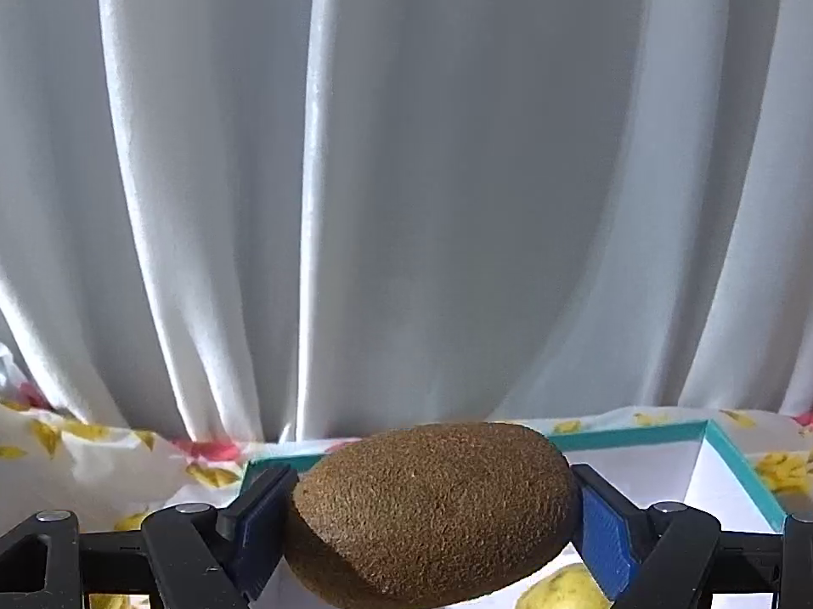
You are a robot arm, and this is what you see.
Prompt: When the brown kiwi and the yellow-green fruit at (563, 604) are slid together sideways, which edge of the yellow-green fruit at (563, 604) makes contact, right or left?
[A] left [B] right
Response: [A] left

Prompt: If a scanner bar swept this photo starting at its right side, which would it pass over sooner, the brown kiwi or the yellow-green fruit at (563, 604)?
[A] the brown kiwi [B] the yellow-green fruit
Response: [B] the yellow-green fruit

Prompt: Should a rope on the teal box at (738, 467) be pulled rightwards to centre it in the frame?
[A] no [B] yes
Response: [A] no

